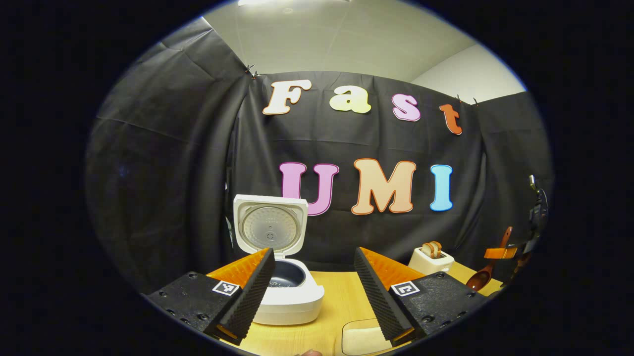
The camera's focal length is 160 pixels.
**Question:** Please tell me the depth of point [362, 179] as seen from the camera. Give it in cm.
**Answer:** 78.3 cm

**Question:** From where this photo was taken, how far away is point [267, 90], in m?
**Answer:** 0.903 m

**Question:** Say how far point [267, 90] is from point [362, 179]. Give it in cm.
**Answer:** 92.0 cm

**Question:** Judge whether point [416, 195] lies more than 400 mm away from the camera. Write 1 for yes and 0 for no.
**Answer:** 1

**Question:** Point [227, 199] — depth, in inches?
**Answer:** 31.5 in

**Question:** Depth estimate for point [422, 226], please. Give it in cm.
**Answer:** 72.1 cm

